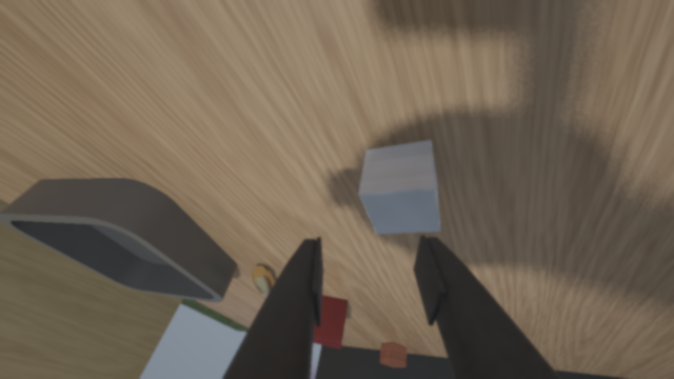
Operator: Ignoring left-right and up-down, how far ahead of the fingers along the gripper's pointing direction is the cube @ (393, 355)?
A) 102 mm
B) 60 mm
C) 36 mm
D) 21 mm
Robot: A) 102 mm
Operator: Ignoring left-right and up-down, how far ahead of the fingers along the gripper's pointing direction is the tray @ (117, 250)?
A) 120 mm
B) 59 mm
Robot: A) 120 mm
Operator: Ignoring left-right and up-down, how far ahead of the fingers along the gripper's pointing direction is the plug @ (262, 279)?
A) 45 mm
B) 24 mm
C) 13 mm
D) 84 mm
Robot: D) 84 mm
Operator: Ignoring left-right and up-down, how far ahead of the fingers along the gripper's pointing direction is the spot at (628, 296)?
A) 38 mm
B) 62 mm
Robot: A) 38 mm
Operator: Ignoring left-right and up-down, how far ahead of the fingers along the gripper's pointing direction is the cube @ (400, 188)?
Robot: 17 mm
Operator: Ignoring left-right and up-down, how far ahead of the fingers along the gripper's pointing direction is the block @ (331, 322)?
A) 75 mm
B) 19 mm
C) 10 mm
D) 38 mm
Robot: A) 75 mm
